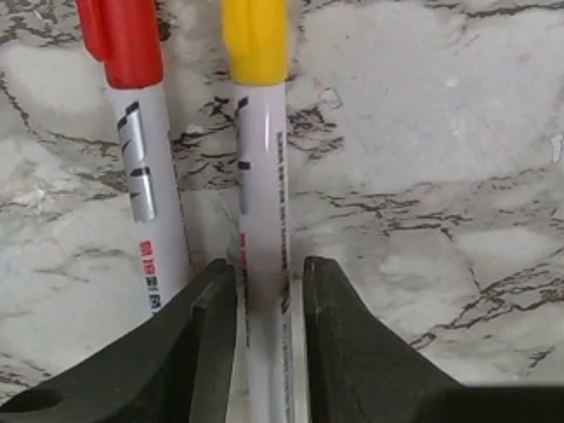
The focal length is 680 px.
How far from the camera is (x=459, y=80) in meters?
0.14

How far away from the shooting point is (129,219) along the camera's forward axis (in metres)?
0.15

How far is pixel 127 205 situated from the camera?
0.483 ft

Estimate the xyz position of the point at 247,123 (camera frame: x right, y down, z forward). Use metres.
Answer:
(-0.007, -0.017, 0.130)

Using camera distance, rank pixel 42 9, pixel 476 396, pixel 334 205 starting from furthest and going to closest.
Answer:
pixel 334 205 > pixel 42 9 > pixel 476 396

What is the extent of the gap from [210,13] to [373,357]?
76 mm

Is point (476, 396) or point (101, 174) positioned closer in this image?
point (476, 396)

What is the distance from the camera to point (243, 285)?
15.2cm

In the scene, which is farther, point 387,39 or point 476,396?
point 387,39

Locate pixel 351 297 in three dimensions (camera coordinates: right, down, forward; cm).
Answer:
(1.2, 1.5, 11.8)

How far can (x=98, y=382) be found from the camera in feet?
0.27

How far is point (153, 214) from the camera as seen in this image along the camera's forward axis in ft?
0.45

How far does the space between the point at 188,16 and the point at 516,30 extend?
6.6cm

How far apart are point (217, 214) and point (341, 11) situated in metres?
0.05

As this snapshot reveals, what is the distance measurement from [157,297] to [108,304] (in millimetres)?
18

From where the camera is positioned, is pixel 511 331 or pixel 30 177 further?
pixel 511 331

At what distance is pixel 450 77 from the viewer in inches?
5.51

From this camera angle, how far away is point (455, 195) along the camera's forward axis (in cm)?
15.1

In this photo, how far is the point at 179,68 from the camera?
0.14m

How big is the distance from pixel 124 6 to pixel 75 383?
0.07m

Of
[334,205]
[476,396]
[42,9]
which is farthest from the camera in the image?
[334,205]

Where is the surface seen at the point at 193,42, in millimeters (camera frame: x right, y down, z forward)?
(-17, -33, 134)
